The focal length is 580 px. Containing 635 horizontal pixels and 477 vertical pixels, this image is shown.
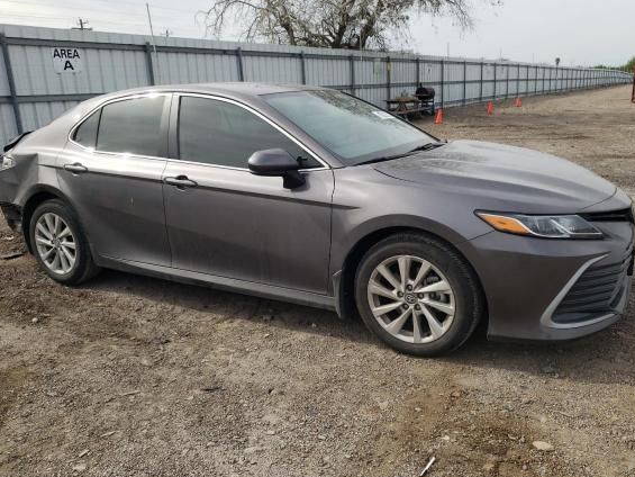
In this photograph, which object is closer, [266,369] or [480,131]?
[266,369]

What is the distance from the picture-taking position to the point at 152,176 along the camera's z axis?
13.3 ft

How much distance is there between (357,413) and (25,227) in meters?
3.48

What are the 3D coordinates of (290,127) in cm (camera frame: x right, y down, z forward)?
(-17, -70, 367)

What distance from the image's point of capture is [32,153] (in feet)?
15.5

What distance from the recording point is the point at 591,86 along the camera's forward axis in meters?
71.4

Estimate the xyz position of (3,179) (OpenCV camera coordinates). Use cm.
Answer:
(-266, -50, 497)

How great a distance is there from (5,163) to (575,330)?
4577mm

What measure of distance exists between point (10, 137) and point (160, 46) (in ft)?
14.1

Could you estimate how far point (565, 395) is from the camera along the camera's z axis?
9.68ft

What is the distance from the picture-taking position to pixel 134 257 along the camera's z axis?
4.30m

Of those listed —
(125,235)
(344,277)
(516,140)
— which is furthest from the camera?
(516,140)

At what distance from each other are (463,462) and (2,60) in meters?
11.2

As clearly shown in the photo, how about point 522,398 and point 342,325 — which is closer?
point 522,398

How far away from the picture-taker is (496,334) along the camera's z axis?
314cm

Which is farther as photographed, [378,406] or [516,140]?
[516,140]

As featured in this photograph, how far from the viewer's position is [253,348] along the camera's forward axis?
3.65 meters

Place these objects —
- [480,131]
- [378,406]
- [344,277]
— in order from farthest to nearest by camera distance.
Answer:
1. [480,131]
2. [344,277]
3. [378,406]

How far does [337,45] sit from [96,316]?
86.4ft

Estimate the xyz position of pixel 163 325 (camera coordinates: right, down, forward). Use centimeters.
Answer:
(-107, 61, 406)

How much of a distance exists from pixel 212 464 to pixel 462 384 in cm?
137

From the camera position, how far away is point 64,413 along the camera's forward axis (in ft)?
9.83

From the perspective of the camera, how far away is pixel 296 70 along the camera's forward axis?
18994 millimetres
